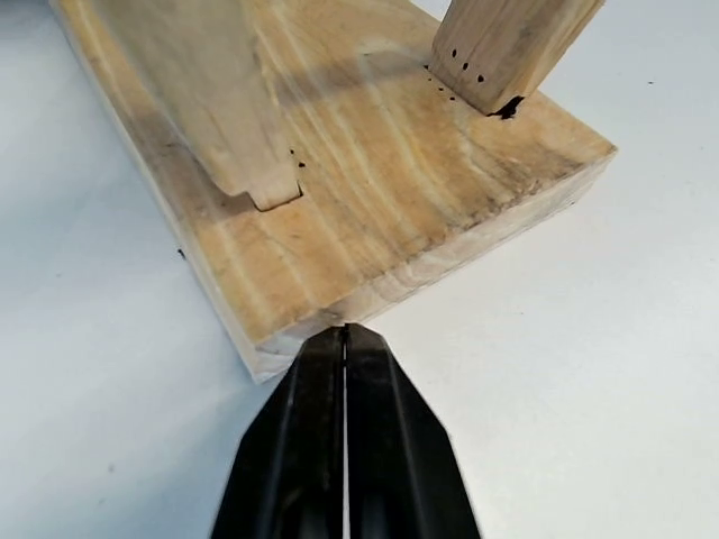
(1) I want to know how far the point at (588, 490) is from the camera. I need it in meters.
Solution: About 0.096 m
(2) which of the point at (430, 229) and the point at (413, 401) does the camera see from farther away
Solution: The point at (430, 229)
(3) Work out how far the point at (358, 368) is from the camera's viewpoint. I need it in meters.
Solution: About 0.073 m
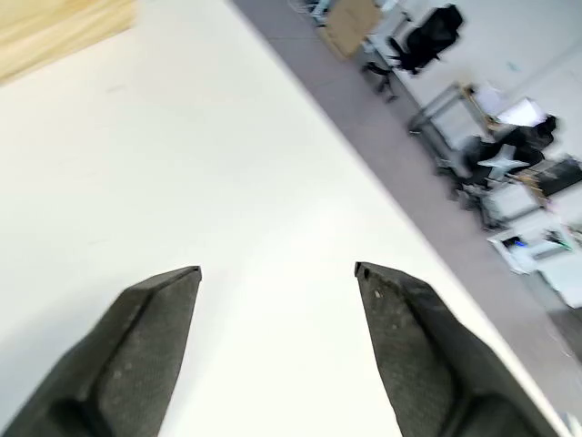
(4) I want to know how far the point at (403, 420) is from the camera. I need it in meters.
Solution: About 0.070 m
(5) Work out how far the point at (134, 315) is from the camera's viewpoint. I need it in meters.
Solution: About 0.063 m
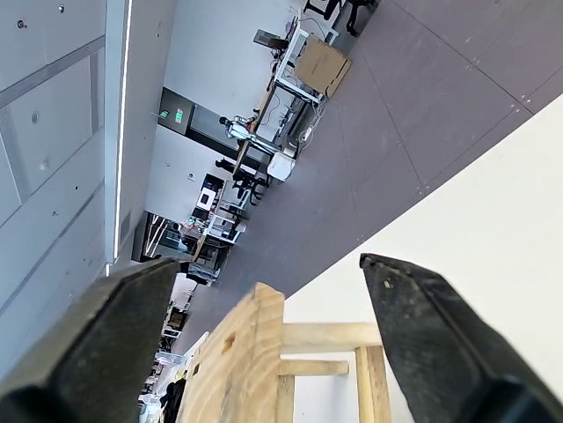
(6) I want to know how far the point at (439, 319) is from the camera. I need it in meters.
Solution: About 0.061 m
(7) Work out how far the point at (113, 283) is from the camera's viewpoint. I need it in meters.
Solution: About 0.068 m
